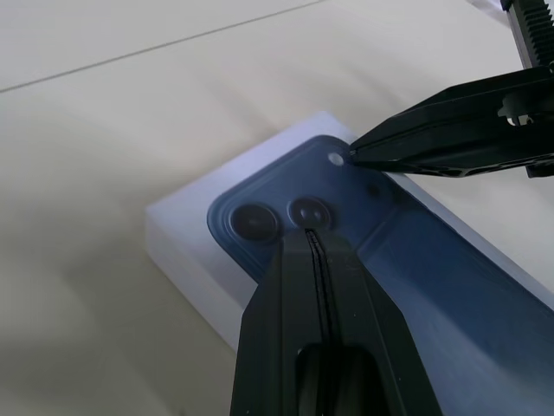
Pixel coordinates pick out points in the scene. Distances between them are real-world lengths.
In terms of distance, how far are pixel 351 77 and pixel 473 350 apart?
0.557 feet

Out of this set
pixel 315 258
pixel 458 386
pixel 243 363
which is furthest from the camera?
pixel 458 386

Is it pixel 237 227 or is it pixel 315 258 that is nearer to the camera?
pixel 315 258

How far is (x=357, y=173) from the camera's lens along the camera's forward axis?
0.13 m

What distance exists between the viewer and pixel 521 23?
5.26 inches

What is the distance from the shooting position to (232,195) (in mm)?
112

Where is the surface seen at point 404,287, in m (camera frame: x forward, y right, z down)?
(0.116, 0.043, 0.026)

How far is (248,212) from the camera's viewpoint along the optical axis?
11.0cm

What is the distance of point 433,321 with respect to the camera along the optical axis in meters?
0.11

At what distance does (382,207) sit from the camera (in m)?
0.13

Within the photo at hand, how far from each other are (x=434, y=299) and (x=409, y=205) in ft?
0.11

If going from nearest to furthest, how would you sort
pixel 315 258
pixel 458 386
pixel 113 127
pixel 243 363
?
1. pixel 243 363
2. pixel 315 258
3. pixel 458 386
4. pixel 113 127

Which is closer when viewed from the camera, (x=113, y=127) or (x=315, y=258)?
(x=315, y=258)

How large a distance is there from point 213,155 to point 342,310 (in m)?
0.10

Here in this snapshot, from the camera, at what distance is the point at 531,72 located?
114 mm

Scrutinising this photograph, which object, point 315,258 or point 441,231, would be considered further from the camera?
point 441,231

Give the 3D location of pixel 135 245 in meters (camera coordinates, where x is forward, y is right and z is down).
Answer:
(0.109, -0.045, 0.011)

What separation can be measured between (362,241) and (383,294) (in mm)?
54

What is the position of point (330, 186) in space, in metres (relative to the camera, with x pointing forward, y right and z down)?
(0.127, 0.020, -0.009)

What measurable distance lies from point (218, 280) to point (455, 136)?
93 millimetres

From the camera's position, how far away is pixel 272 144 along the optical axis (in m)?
0.13

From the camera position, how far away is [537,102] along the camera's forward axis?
0.11 meters

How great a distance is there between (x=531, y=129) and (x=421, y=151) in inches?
1.39
